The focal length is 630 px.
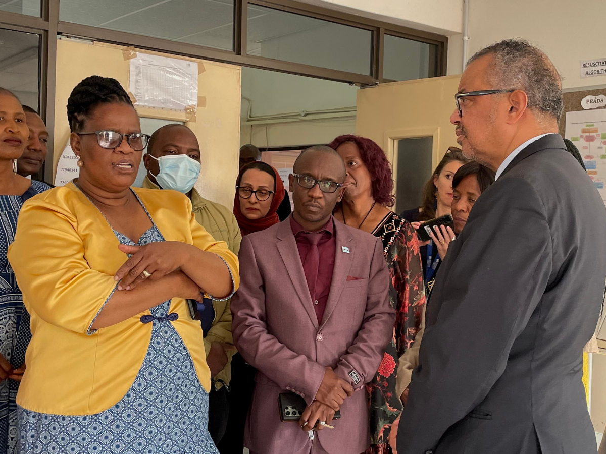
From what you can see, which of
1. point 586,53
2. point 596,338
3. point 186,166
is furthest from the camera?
point 586,53

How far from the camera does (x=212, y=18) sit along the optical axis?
13.4 feet

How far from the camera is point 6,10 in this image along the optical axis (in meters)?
3.14

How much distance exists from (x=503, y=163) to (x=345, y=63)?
3.37 meters

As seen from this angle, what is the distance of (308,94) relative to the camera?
316 inches

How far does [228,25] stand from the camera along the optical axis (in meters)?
4.10

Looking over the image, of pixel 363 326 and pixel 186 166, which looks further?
pixel 186 166

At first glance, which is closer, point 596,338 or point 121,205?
point 121,205

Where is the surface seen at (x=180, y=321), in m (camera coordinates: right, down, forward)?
(-0.32, 0.25, 1.65)

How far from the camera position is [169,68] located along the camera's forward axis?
3747mm

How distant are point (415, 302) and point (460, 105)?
3.94 feet

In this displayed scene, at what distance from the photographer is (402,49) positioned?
5.02 meters

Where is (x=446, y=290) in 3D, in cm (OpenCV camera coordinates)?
(32, 14, 143)

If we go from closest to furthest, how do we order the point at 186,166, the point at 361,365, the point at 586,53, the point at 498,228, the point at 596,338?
1. the point at 498,228
2. the point at 361,365
3. the point at 186,166
4. the point at 596,338
5. the point at 586,53

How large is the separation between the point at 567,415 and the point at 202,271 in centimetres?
91

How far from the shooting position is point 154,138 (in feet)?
9.38

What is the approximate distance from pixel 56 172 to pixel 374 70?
257 cm

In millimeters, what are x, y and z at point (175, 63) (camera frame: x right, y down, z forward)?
(-770, -990, 3772)

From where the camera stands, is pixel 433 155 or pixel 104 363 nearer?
pixel 104 363

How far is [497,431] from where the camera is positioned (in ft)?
4.55

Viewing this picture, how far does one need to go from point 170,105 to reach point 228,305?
1580mm

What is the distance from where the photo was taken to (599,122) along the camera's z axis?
4.27 m

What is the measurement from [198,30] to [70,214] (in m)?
2.74
